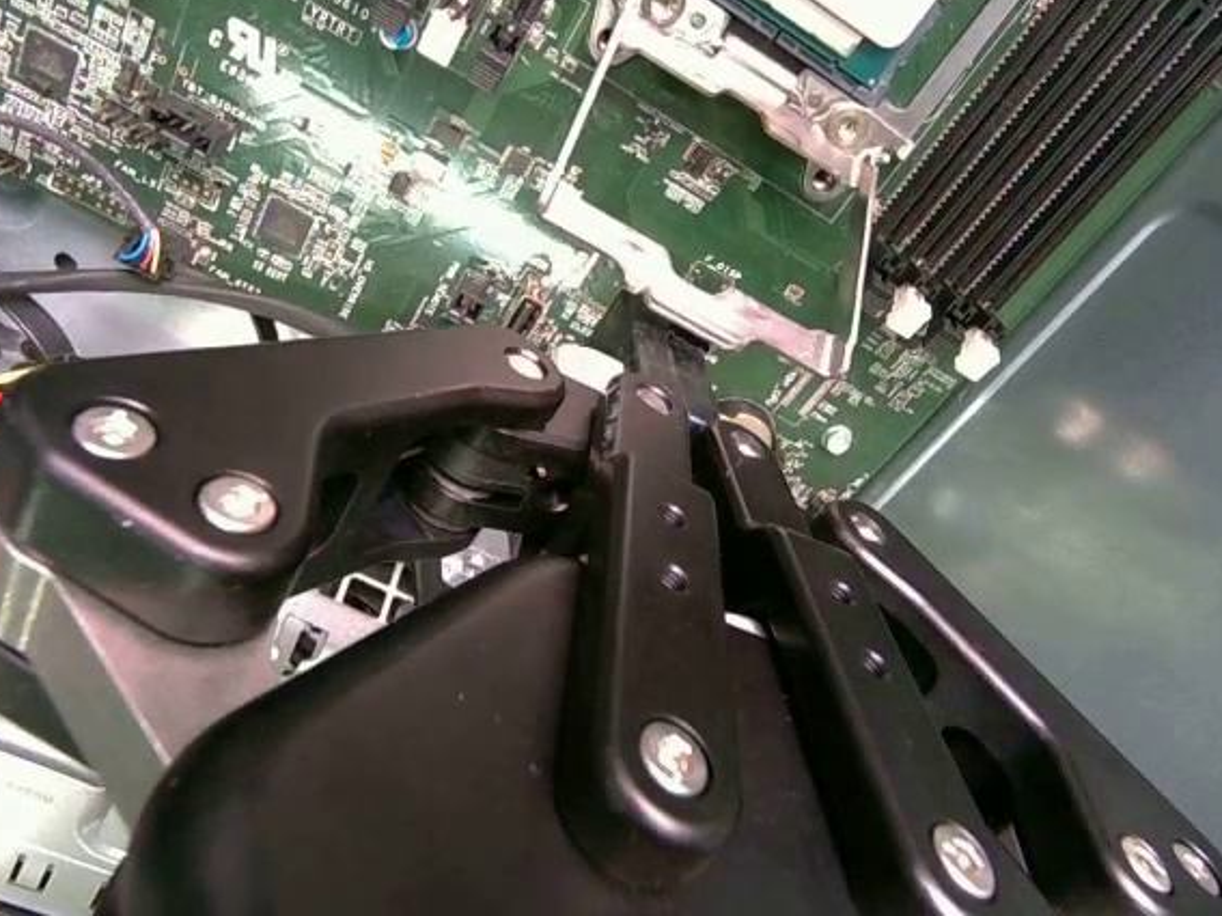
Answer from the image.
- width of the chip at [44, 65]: 1 centimeter
